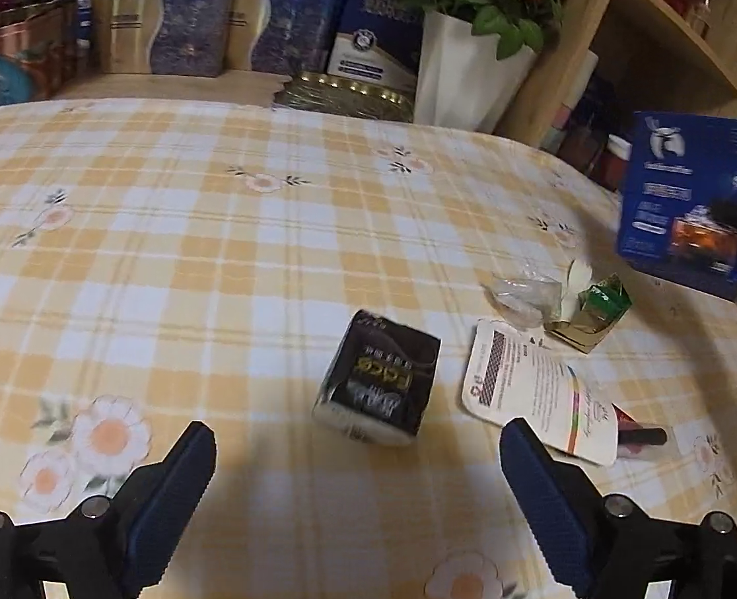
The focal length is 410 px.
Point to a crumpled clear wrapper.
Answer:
(520,296)

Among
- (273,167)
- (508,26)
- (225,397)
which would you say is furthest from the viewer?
(508,26)

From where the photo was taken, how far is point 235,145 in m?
0.342

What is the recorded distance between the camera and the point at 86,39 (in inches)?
18.27

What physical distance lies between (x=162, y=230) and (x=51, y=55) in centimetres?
47.5

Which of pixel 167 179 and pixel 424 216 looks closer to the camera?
pixel 167 179

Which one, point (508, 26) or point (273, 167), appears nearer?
point (273, 167)

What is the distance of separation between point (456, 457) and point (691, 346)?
0.363 m

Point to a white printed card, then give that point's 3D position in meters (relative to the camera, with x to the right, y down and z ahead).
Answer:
[537,392], at (0.097, 0.052, 0.215)

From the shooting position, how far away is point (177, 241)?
23.9 cm

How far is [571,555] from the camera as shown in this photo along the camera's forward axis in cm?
6.1

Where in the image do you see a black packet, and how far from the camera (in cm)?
(378, 382), 18.4 cm

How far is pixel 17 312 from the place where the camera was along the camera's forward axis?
0.166 m

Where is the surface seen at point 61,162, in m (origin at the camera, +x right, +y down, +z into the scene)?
(-0.265, -0.122, 0.264)

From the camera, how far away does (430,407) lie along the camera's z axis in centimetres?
20.8

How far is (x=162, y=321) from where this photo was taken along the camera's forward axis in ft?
0.642

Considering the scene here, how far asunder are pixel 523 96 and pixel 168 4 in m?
0.564

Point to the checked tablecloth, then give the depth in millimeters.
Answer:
(226,270), 234 millimeters

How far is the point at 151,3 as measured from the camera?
1.418ft

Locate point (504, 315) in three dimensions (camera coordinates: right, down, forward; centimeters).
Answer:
(9.8, 1.1, 28.0)
